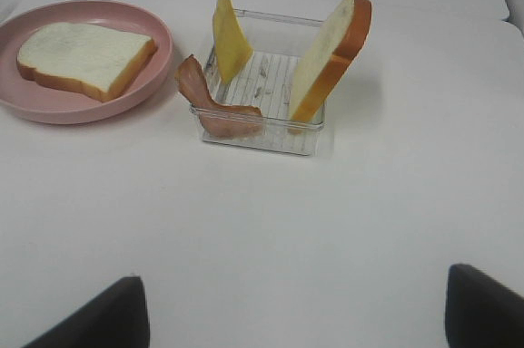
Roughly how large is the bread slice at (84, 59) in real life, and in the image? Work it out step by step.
Real size: about 12.9 cm
Edge pixels: (21, 47), (138, 71)
Size in the image = sqrt((138 - 21)^2 + (71 - 47)^2) = 119 px
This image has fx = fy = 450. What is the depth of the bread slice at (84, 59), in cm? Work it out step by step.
Distance from the camera = focal length * real size / size in the image = 450 * 12.9 / 119 = 48.8 cm
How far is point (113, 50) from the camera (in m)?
0.517
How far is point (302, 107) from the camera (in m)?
0.462
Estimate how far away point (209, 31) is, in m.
0.600
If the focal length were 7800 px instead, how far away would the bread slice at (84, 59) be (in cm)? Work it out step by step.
Distance from the camera = focal length * real size / size in the image = 7800 * 12.9 / 119 = 845.5 cm
